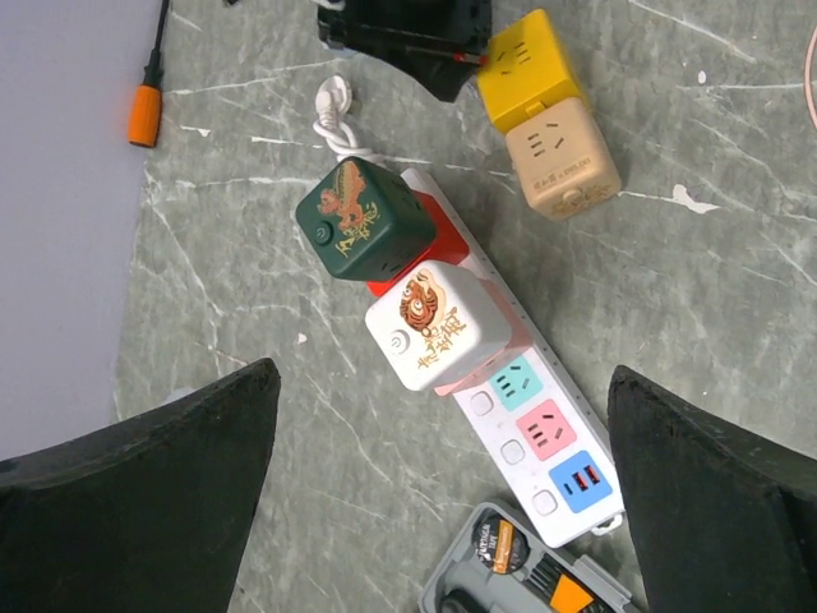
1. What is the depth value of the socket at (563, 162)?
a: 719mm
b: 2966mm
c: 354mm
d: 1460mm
c
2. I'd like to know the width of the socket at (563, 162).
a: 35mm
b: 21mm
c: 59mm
c
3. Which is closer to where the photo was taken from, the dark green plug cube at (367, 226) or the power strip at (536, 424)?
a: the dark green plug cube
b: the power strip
a
